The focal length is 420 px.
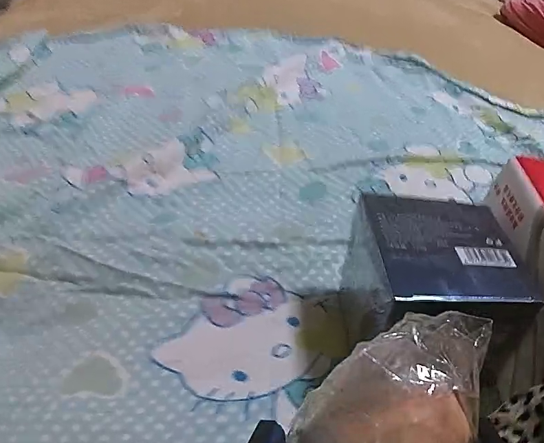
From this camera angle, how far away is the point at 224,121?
344mm

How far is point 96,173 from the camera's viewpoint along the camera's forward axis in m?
0.28

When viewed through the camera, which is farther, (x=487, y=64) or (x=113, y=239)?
(x=487, y=64)

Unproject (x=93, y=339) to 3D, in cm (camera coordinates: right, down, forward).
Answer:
(-9.0, 5.1, 19.0)

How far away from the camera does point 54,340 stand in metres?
0.19

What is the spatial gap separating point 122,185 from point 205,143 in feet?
0.24

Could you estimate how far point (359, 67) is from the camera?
467 millimetres

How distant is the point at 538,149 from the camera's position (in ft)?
1.31

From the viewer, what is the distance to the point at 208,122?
34.0 cm

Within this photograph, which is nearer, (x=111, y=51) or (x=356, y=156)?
(x=356, y=156)

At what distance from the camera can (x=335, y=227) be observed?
10.80 inches

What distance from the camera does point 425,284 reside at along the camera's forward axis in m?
0.16

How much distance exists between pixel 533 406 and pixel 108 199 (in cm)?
25.7

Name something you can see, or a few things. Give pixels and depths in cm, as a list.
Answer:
- bed [38,253]: 22.3 cm

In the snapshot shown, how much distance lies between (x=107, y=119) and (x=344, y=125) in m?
0.20

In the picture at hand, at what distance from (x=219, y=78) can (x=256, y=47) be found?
0.09m

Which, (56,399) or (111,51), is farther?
(111,51)

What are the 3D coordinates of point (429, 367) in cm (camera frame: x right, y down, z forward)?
(3.9, 3.6, 9.5)
